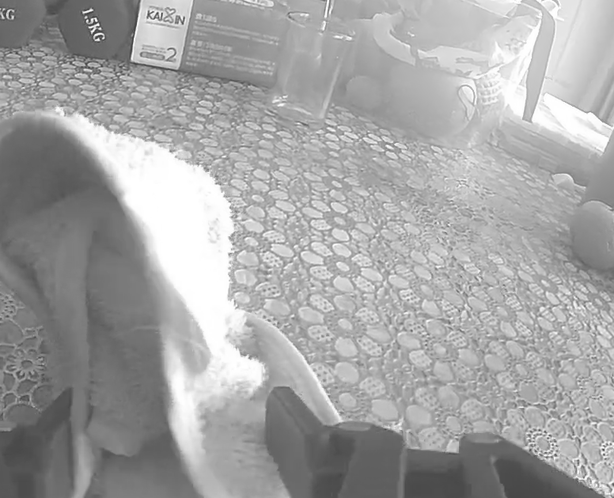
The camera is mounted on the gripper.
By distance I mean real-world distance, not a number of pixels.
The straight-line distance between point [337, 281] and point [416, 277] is 5 cm.
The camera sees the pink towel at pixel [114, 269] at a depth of 11 cm.
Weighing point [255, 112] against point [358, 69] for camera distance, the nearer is point [255, 112].
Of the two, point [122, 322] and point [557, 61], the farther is point [557, 61].
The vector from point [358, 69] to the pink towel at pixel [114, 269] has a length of 45 cm.
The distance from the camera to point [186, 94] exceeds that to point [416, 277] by 11 cm.
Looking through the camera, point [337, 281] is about 30 cm away.
